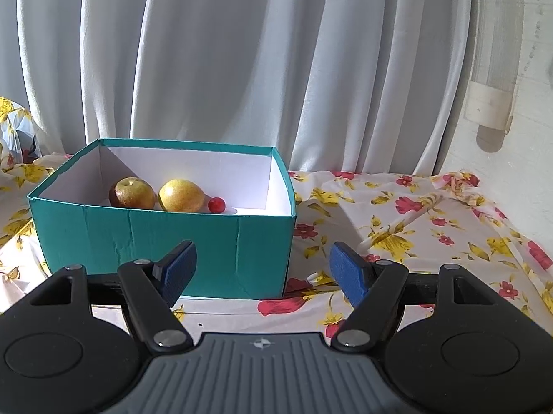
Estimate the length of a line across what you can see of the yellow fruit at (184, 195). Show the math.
Real size ≈ 6.9 cm
Opposite edges: (158, 195), (204, 195)
Size in pixels = 204 − 158 = 46 px
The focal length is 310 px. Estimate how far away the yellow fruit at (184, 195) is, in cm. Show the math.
Depth = focal length × real size / size in pixels = 310 × 6.9 / 46 = 46.5 cm
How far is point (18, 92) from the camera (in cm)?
53.8
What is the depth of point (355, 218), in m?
0.511
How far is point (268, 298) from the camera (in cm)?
32.7
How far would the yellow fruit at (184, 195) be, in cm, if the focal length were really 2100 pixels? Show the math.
Depth = focal length × real size / size in pixels = 2100 × 6.9 / 46 = 315.0 cm
